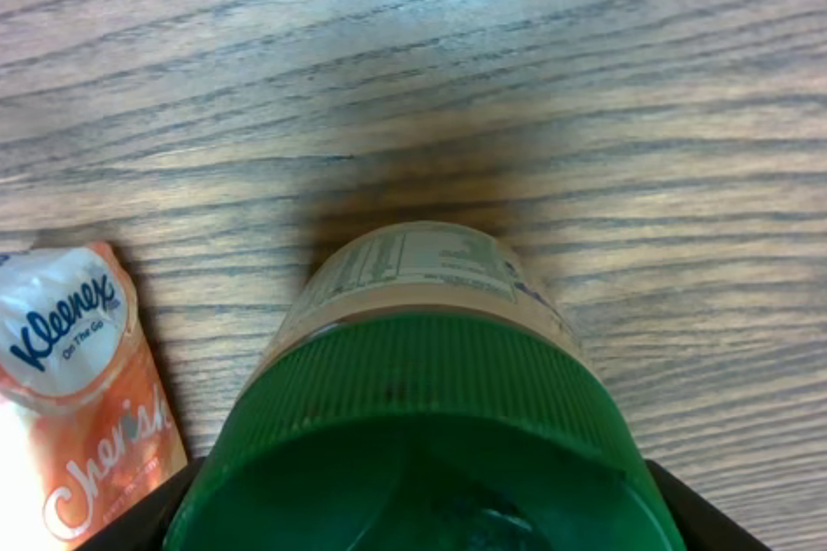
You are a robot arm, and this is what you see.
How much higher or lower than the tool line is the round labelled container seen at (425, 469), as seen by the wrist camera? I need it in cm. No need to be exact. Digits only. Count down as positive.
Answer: -3
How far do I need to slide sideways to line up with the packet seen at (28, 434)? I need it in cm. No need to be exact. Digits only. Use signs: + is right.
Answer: -7
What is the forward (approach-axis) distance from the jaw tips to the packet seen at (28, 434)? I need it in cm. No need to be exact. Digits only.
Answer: 1
